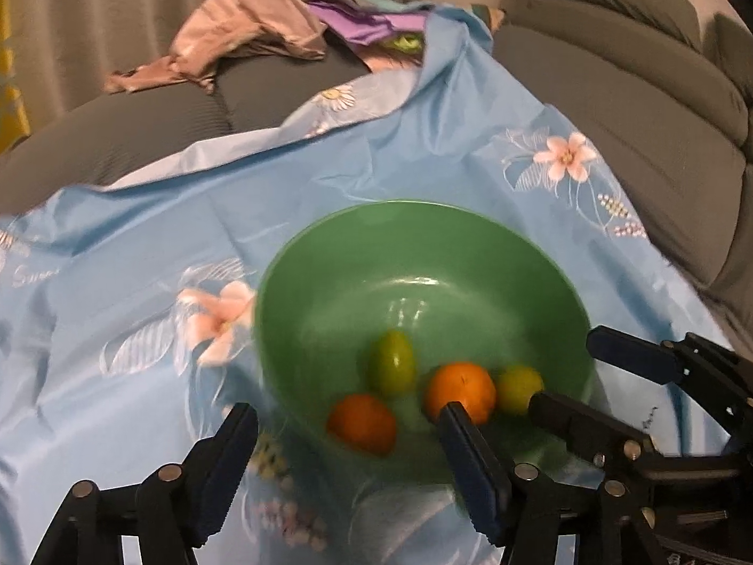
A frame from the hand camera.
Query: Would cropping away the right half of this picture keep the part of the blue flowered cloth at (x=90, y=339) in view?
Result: Yes
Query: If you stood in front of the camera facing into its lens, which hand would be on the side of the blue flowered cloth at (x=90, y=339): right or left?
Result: Right
